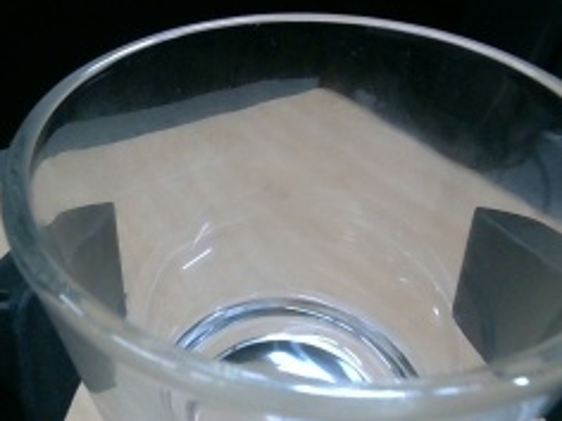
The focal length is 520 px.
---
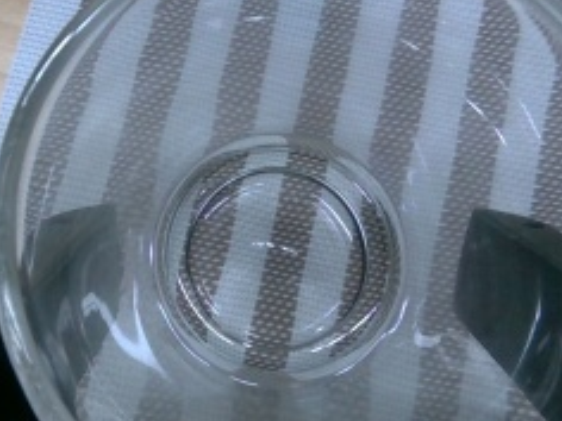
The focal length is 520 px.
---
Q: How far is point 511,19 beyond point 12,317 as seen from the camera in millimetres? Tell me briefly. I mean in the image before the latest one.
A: Taking point 12,317 as the reference, point 511,19 is farther away by 1299 mm.
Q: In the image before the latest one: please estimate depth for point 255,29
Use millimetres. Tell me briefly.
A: Point 255,29 has a depth from the camera of 135 mm.
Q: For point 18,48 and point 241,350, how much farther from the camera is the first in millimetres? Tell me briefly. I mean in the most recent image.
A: Point 18,48 is farther from the camera than point 241,350 by 25 mm.
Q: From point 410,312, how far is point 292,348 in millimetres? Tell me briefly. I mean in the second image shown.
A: Point 410,312 and point 292,348 sit about 30 mm from each other.
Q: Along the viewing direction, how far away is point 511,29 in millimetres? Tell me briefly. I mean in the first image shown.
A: From where the picture was taken, point 511,29 is about 1371 mm away.
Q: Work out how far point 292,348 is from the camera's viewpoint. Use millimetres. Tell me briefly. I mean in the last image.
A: Seen from the camera, point 292,348 lies at a depth of 119 mm.
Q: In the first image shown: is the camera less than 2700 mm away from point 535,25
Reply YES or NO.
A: YES
